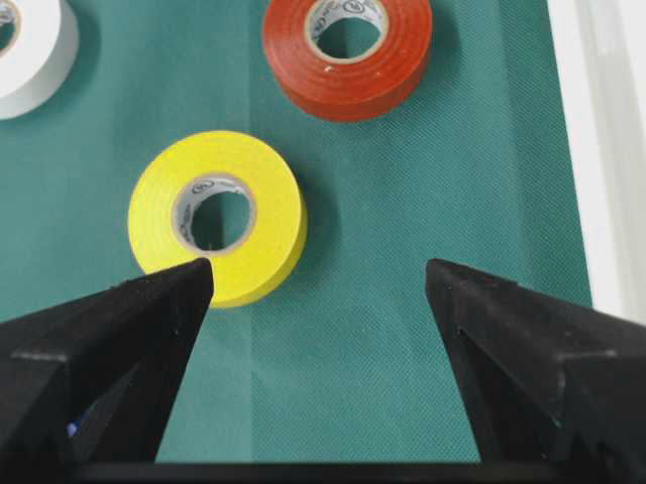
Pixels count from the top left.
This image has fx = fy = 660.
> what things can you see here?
there are three rolls of tape, a long white strip along the right side, and the gripper's black fingers, all over a green surface.
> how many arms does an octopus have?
an octopus has eight arms.
> how far the white roll at (x=31, y=49) from the spot at pixel (x=260, y=416)
(in cm) Answer in JSON.
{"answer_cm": 20.0}
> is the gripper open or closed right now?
it's open, with a wide gap between the two fingers.
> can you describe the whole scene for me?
the camera looks down at a dark green textured surface with a few rolls of tape spread across its upper and left parts. two black gripper fingers reach in from the bottom corners, and a long white edge runs down the right side.
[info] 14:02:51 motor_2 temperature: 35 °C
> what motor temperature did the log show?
35 °c
> Is the spot at pixel (x=296, y=292) at less than 20 cm from the camera? Answer in JSON.
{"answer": false}
> distance camera the yellow roll at (x=217, y=215)
(in cm) Answer in JSON.
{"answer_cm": 29.3}
